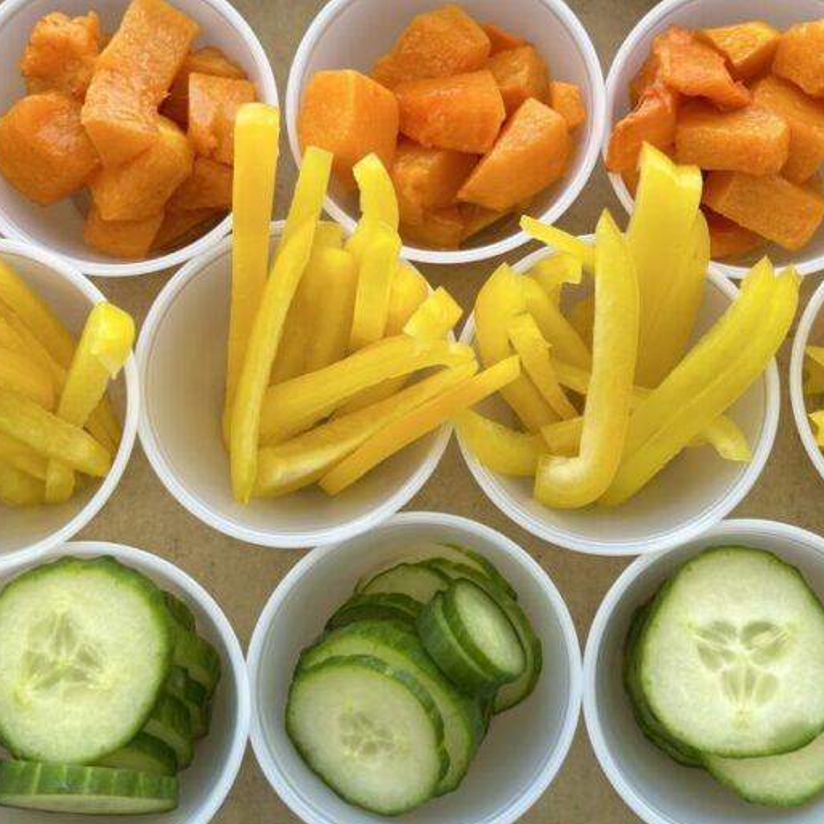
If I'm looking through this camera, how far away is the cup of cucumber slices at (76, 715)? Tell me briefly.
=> About 46.7 cm from the camera.
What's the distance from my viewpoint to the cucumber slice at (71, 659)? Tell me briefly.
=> Looks like 47.1 cm.
